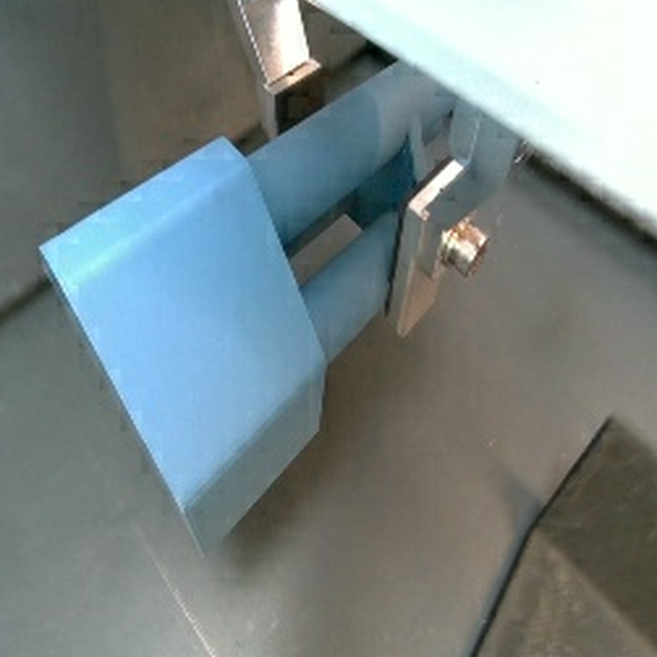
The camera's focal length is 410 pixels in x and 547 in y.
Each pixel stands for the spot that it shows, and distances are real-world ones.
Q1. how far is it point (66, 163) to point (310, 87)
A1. 119 millimetres

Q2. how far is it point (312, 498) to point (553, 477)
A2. 99 millimetres

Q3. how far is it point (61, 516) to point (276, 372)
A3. 104 millimetres

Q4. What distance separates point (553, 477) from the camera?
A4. 168 millimetres

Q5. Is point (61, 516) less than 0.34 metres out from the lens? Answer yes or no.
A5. Yes

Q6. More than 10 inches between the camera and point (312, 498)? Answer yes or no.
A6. No

